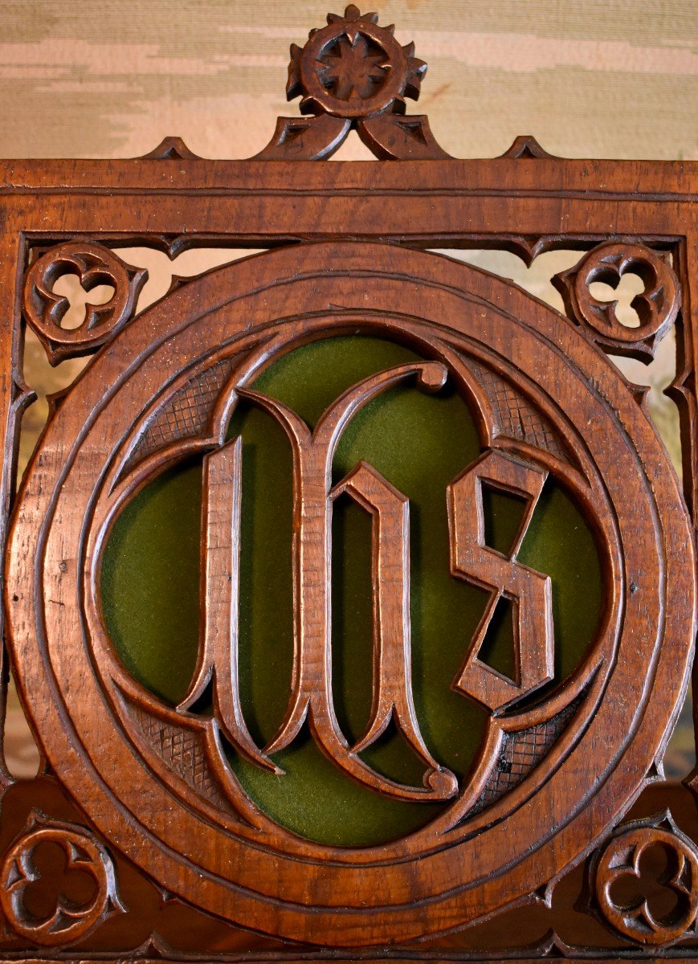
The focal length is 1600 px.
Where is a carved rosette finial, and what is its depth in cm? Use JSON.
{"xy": [354, 92], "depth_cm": 68.8}
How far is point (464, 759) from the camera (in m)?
0.646
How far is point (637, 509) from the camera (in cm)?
65.3
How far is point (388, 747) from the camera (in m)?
0.651
